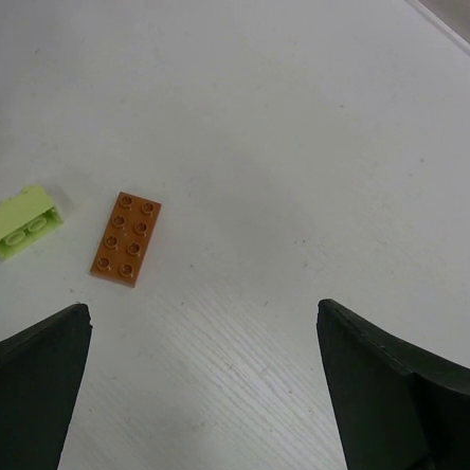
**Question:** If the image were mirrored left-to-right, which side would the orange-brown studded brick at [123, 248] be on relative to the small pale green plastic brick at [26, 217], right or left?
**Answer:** left

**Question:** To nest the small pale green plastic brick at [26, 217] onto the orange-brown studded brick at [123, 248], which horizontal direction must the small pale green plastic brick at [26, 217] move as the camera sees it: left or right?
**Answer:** right

